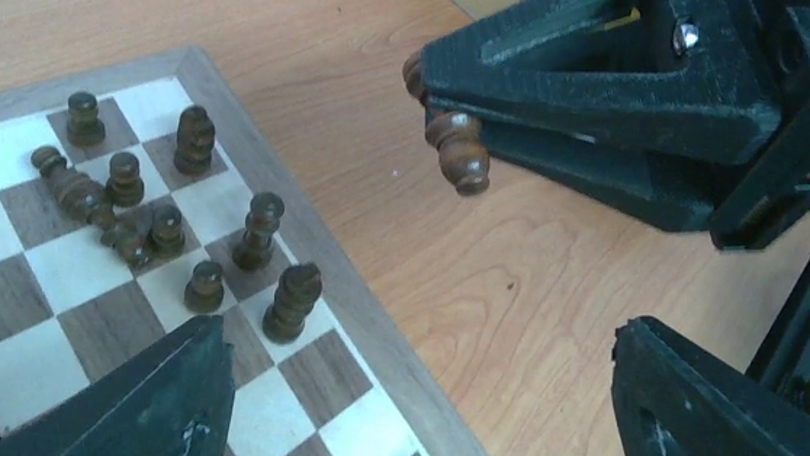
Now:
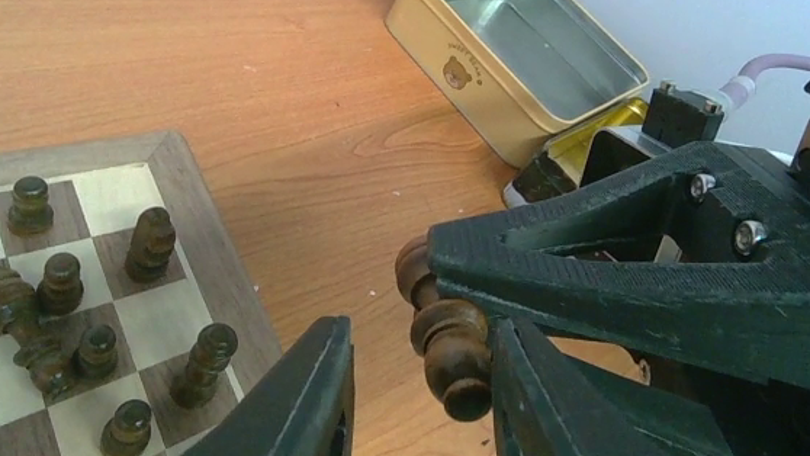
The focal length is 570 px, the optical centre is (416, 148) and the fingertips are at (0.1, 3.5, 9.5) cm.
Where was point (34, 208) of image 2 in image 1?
[88, 120]
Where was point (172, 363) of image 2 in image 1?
[230, 238]
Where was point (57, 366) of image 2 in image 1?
[137, 244]
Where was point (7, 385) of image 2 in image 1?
[100, 262]
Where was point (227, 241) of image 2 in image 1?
[258, 137]
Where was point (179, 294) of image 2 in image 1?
[225, 182]
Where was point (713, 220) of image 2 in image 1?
[665, 13]
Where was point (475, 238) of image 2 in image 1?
[457, 56]
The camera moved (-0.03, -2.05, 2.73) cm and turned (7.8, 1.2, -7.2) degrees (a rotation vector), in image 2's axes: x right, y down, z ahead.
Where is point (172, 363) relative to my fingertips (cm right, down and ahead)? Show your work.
Same point in image 1: (230, 238)
Lens distortion: small
Corrected for the turn = (230, 238) rotated by (-7.8, -1.2, 7.2) degrees = (196, 294)
Disparity in y = 294 − 363 = -69 px
Pixels from centre = 294 − 148 = 146 px
Depth = (focal length × move down − pixels from centre × move ahead) / disparity = (570 × (-2.05) − 146 × 2.73) / (-69) = (-1168.5 − 398.58) / (-69) = -1567.08 / (-69) = 22.7 cm
Right of the camera ≈ -9.9 cm
Down from the camera ≈ 8.7 cm
Offset = (right, down, depth) − fingertips = (-9.9, 8.7, 22.7) − (0.1, 3.5, 9.5) = (-10.0, 5.2, 13.2) cm
Between the fingers? no
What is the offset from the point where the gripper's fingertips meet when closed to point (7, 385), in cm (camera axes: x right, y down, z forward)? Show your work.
Same point in image 1: (100, 262)
Lens distortion: small
Corrected for the turn = (100, 262) rotated by (-7.8, -1.2, 7.2) degrees = (56, 303)
Disparity in y = 303 − 385 = -82 px
Pixels from centre = 303 − 148 = 155 px
Depth = (focal length × move down − pixels from centre × move ahead) / disparity = (570 × (-2.05) − 155 × 2.73) / (-82) = (-1168.5 − 423.15) / (-82) = -1591.65 / (-82) = 19.4 cm
Right of the camera ≈ -14.1 cm
Down from the camera ≈ 8.2 cm
Offset = (right, down, depth) − fingertips = (-14.1, 8.2, 19.4) − (0.1, 3.5, 9.5) = (-14.2, 4.7, 9.9) cm
Between the fingers? no
